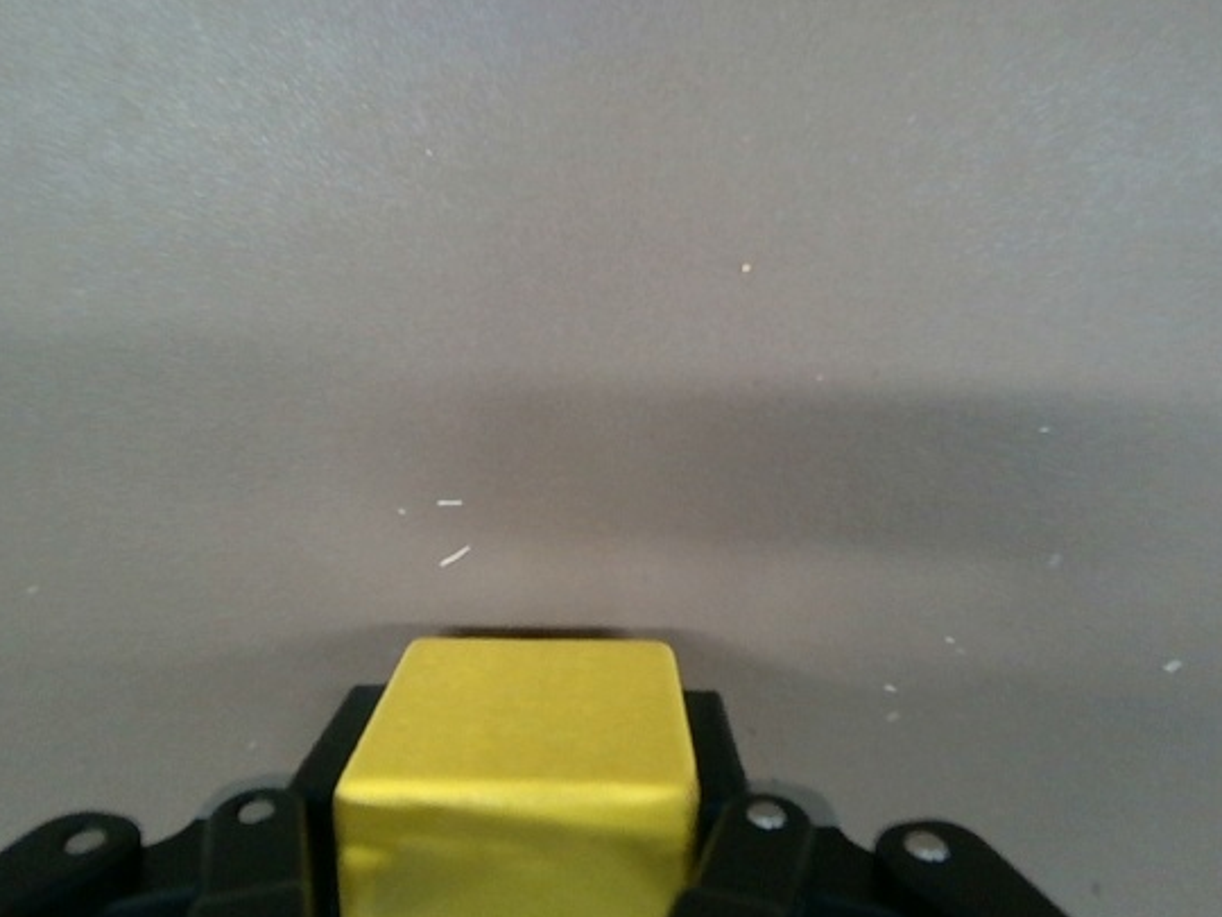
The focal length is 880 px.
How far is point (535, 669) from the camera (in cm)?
15.3
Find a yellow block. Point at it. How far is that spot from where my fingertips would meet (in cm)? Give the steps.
Where the fingertips would meet: at (540, 739), depth ≈ 16.4 cm
Yellow block: at (519, 784), depth ≈ 12.0 cm
Forward = object depth - fingertip depth = 12.0 - 16.4 = -4.4 cm
Right of the fingertips ≈ 0.0 cm
Down from the fingertips ≈ -0.9 cm
Distance = sqrt(forward^2 + right^2 + down^2) = sqrt((-4.4)^2 + 0.0^2 + (-0.9)^2) = 4.5 cm
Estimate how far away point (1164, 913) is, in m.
0.189
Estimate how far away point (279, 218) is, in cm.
16.0
